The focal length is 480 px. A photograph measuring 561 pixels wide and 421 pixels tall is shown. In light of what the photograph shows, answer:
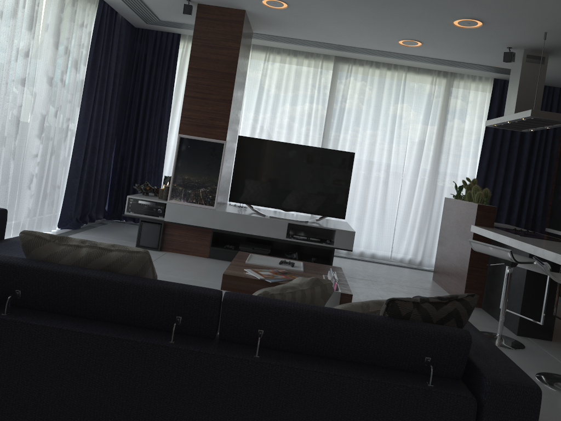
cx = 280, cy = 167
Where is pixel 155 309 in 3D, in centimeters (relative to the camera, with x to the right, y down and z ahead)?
(-41, 47, 160)

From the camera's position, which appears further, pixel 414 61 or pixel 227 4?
pixel 414 61

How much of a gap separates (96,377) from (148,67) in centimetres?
533

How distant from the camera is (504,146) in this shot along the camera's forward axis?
20.4 feet

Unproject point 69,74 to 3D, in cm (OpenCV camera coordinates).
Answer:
(-216, -95, 495)

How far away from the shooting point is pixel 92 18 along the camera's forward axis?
5.19 metres

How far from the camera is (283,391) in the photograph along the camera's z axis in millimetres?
1502

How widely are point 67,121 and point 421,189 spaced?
14.1 feet

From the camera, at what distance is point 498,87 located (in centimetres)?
619

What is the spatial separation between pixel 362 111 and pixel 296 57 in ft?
3.72

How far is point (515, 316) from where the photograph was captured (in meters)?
3.87

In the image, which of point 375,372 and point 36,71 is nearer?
point 375,372

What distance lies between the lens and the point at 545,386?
2.83 metres

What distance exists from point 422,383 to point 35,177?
4161 millimetres

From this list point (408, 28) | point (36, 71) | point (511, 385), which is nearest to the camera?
point (511, 385)

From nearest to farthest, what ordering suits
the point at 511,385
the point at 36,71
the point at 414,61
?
the point at 511,385 < the point at 36,71 < the point at 414,61

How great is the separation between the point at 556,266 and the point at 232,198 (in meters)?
2.99

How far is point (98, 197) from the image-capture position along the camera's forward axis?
6104mm

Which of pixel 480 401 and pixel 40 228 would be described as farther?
pixel 40 228

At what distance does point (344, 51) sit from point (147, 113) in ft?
8.72

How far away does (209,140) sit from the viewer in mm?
4917

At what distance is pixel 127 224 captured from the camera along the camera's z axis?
621 centimetres

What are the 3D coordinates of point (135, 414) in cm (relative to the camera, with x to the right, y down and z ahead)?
(-46, 78, 152)
